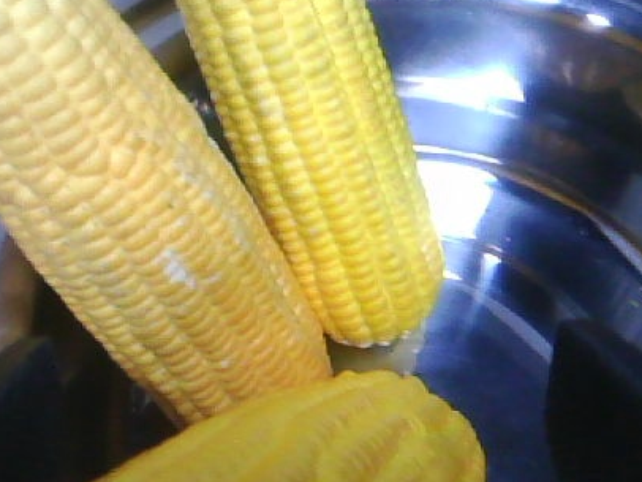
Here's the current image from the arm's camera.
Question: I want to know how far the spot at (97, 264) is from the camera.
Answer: The camera is 163 millimeters from the spot at (97, 264).

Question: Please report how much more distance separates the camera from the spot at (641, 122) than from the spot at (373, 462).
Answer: About 99 millimeters.

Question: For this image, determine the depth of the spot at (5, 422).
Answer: Roughly 100 millimeters from the viewpoint.

